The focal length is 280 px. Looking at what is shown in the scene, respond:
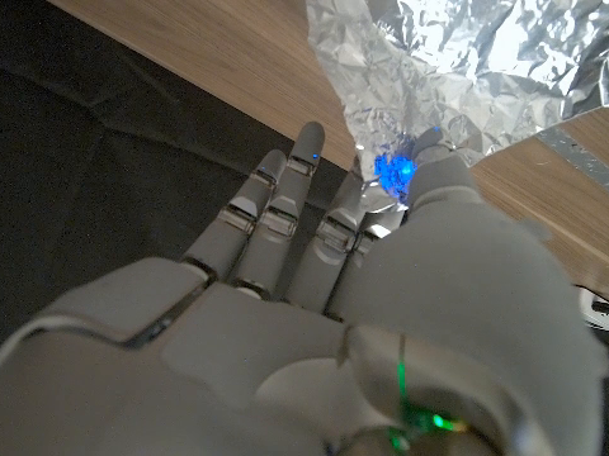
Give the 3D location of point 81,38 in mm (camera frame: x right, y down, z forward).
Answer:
(-298, -235, 397)

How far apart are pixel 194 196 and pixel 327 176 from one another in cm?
20.5

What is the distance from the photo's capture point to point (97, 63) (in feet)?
1.316

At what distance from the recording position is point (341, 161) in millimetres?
447

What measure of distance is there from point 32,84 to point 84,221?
0.175 meters

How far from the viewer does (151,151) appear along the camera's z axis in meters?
0.409

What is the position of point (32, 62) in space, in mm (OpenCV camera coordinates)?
(-353, -198, 385)

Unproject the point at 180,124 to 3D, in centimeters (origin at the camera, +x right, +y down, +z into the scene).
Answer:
(-17.7, -13.7, 41.7)

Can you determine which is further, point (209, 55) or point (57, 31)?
point (57, 31)

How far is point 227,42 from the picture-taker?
30.9 centimetres

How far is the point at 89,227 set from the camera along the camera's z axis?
38.6cm

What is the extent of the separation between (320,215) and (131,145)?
28.4cm

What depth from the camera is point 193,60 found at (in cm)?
36.2

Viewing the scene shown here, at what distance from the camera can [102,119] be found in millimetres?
400

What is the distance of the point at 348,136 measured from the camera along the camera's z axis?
1.237ft

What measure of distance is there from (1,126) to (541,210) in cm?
69.6

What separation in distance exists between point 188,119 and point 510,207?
465mm

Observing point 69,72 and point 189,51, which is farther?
point 69,72

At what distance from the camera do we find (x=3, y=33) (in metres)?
0.380

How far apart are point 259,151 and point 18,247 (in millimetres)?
326
